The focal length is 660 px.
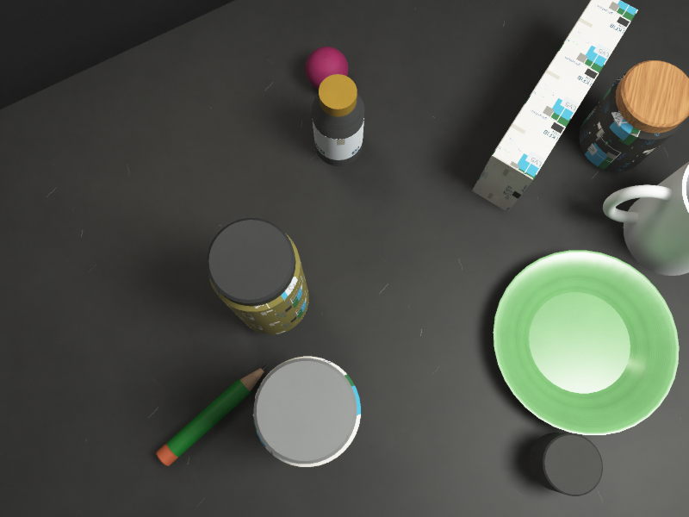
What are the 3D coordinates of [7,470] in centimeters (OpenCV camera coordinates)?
(-27.7, 17.4, 54.6)

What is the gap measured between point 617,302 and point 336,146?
27.8 cm

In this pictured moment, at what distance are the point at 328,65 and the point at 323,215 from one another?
134 millimetres

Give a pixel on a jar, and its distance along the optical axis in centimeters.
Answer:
(636, 115), 51.9 centimeters

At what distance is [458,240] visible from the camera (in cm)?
59.3

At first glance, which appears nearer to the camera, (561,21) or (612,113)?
(612,113)

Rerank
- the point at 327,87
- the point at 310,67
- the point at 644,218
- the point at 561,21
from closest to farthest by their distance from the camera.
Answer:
1. the point at 327,87
2. the point at 644,218
3. the point at 310,67
4. the point at 561,21

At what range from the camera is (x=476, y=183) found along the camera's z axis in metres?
0.585

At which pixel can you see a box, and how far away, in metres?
(553, 102), 0.534 metres

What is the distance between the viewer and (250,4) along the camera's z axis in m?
0.650

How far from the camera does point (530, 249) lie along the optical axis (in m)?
0.591

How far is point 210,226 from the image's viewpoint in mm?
596

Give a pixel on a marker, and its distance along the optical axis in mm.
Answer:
[208, 417], 541 mm

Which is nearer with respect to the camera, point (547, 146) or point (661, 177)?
point (547, 146)

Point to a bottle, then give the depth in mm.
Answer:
(338,121), 531 mm

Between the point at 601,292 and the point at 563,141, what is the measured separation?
145mm

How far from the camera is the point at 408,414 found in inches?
21.93

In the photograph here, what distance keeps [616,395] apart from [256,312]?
0.314 m

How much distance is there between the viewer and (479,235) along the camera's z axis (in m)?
0.594

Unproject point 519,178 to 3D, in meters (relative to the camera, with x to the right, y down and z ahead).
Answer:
(0.140, -0.064, 0.530)

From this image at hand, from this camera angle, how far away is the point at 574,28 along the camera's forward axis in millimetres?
550
